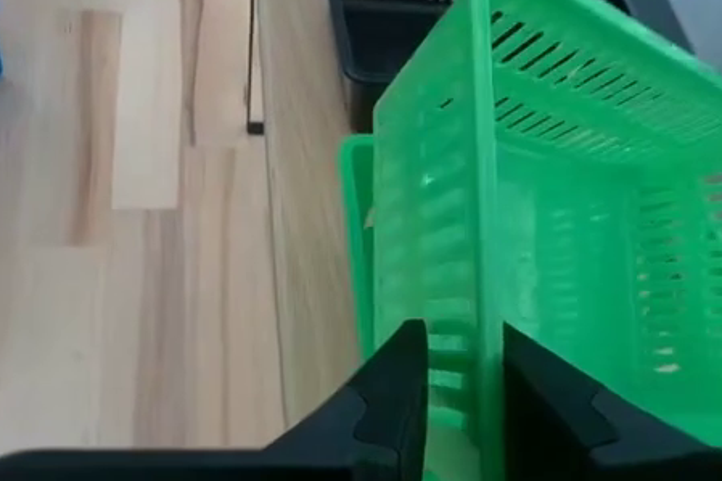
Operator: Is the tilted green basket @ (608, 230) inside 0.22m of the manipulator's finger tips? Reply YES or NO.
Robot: YES.
